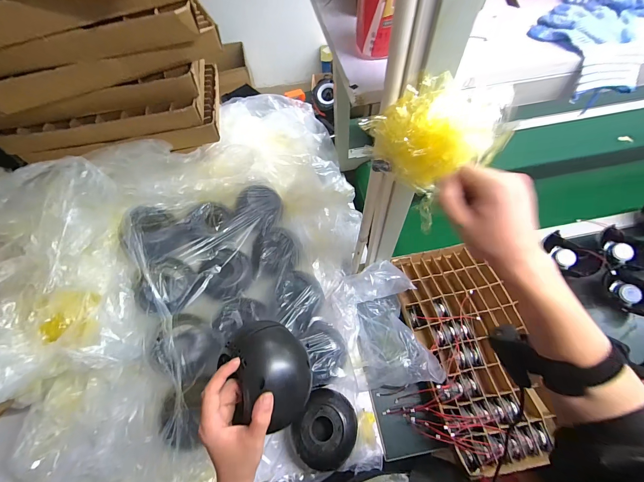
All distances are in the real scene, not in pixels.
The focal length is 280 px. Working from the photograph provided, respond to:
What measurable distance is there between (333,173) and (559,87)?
0.559 m

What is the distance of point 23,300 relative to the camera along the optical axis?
1.643 feet

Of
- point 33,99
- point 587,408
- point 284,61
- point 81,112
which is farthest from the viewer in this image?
point 284,61

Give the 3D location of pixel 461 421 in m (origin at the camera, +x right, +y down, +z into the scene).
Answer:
(0.276, 0.359, 0.552)

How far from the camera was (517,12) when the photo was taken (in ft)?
1.414

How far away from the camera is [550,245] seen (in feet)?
2.320

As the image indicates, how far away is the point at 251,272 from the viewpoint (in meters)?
0.662

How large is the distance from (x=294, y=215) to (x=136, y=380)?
1.783 feet

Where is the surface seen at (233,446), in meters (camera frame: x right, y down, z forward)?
(-0.093, 0.216, 0.293)

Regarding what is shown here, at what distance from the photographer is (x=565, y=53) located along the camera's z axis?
366 millimetres

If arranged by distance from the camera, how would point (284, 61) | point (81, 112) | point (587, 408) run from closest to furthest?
point (587, 408)
point (81, 112)
point (284, 61)

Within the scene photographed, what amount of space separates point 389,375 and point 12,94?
926 mm

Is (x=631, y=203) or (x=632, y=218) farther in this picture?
(x=631, y=203)

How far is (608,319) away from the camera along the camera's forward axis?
0.675 meters

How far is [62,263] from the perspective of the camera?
0.516 m

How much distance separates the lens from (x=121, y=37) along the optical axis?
55.3 centimetres

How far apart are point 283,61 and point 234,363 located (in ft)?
9.143

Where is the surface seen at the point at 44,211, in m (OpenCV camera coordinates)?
(-0.520, -0.056, 0.522)

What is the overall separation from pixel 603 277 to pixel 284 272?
2.444ft

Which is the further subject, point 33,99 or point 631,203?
point 631,203

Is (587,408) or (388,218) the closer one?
(587,408)

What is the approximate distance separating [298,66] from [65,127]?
2.301m

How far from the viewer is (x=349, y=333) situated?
0.613 m
